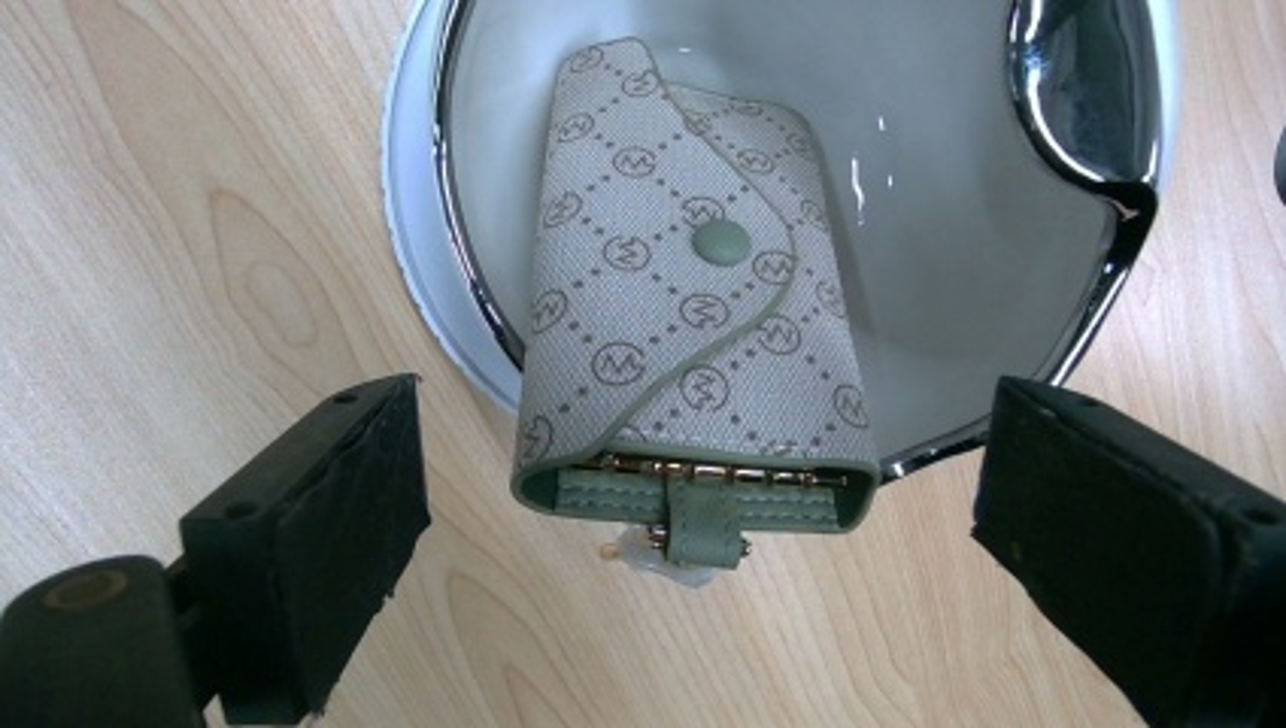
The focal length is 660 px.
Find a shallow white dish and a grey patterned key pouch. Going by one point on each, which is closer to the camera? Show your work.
Shallow white dish: pixel (929, 138), depth ≈ 14.2 cm
Grey patterned key pouch: pixel (693, 423), depth ≈ 10.6 cm
Depths: 10.6 < 14.2
Answer: grey patterned key pouch
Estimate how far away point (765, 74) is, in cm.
16.6
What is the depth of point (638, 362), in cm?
10.8
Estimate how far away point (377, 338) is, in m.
0.185
